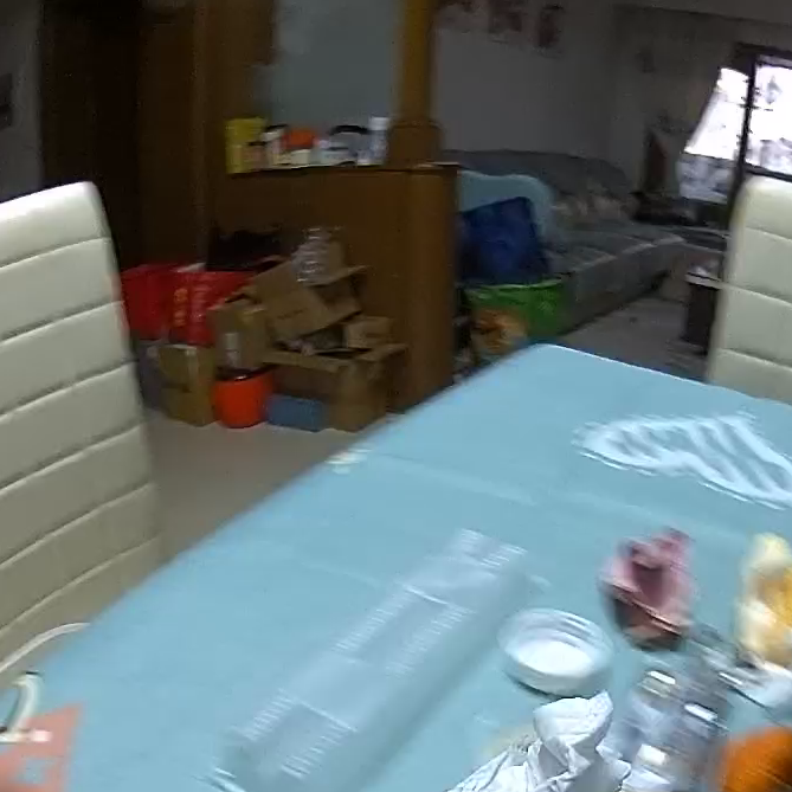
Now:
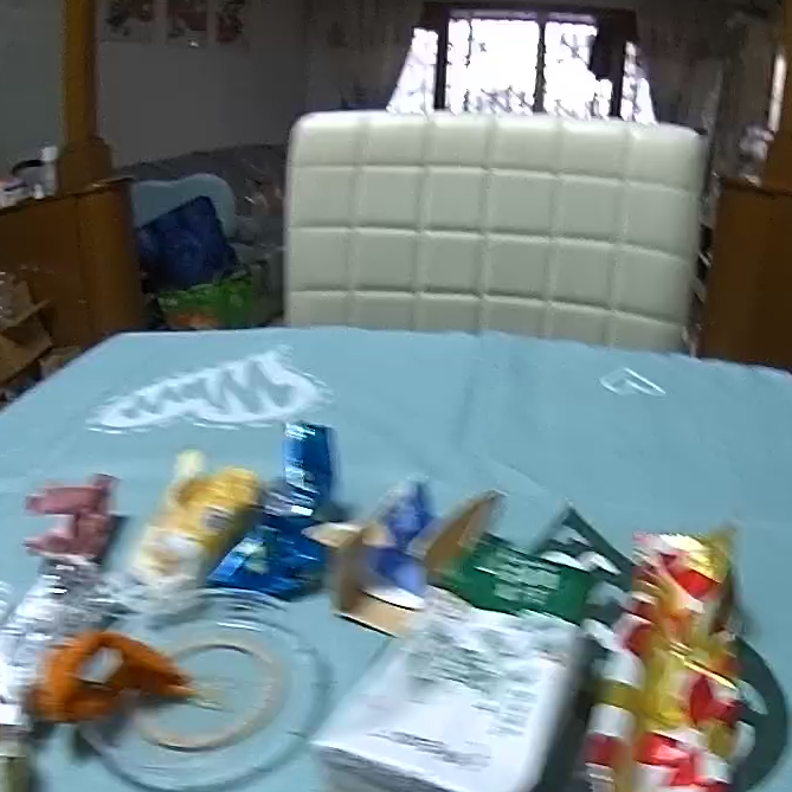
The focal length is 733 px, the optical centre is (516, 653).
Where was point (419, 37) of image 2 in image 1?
[727, 76]
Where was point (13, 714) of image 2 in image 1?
[684, 789]
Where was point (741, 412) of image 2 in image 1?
out of view
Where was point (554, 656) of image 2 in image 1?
out of view
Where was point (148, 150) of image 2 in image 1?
[460, 139]
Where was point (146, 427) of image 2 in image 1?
[650, 471]
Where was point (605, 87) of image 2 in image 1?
out of view
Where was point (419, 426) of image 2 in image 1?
out of view
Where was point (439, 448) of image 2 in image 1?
out of view
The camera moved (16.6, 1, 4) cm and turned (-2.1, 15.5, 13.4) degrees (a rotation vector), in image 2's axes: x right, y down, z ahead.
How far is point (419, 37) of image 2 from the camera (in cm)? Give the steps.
In image 1: (727, 76)
Lens distortion: too large to triangulate
Depth by eye: about 402.3 cm
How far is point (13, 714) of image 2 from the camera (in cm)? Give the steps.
In image 1: (684, 789)
Lens distortion: too large to triangulate
Depth by eye: about 20.5 cm
